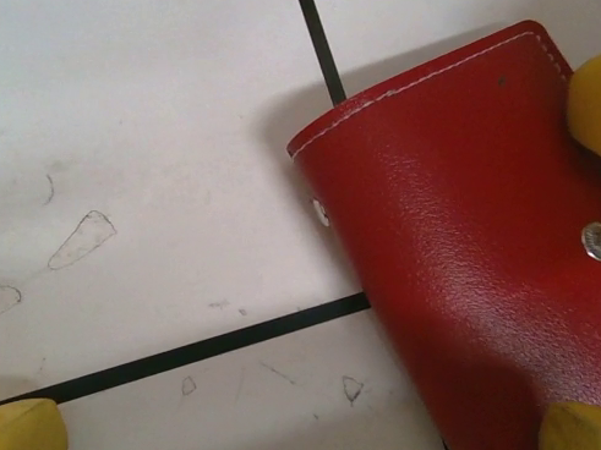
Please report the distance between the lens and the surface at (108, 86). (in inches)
4.3
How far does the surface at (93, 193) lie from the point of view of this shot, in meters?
0.104
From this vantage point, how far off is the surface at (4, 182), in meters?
0.101
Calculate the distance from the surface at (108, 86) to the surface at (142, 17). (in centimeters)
1.9
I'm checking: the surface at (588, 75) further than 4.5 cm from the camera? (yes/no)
Yes.
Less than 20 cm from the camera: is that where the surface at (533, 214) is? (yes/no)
Yes.
